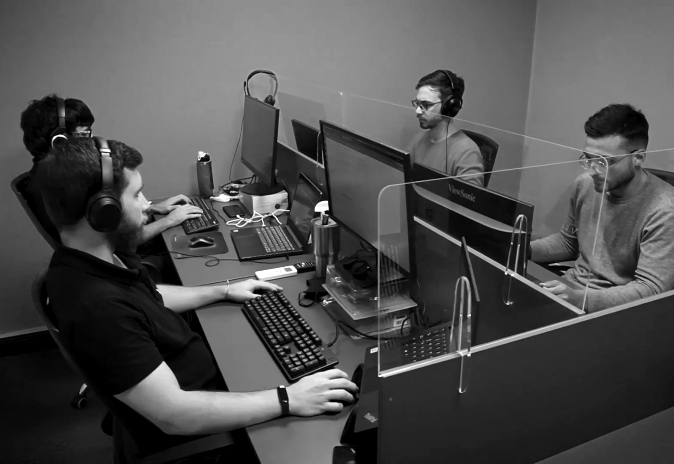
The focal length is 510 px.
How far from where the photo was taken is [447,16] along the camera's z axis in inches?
123

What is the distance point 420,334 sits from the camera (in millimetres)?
1064

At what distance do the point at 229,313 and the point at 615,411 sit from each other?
1.08 meters

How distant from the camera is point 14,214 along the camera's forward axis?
8.34 ft

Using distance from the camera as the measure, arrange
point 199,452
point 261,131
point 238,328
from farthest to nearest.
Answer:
1. point 261,131
2. point 238,328
3. point 199,452

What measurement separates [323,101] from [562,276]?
1854mm

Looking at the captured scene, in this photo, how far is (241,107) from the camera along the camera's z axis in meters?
2.78

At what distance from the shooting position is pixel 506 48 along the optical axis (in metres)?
3.34

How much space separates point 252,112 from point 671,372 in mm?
1977

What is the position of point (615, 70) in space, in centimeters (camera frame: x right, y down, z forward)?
(159, -93, 292)

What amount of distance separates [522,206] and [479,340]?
50 cm

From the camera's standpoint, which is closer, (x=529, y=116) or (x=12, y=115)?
(x=12, y=115)

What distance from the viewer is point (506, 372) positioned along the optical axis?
0.90m

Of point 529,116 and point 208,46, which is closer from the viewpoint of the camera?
point 208,46

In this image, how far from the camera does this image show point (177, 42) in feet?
8.45

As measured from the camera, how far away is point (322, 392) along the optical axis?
1166 millimetres

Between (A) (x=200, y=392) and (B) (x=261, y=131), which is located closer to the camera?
(A) (x=200, y=392)

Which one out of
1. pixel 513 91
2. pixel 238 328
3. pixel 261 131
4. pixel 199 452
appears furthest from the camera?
pixel 513 91

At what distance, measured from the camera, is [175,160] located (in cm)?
274

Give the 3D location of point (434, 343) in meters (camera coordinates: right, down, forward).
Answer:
(0.19, 0.22, 0.98)

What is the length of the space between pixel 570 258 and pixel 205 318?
1.32 m

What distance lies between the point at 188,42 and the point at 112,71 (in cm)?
40

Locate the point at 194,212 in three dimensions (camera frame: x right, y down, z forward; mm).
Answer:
(-665, -90, 2375)
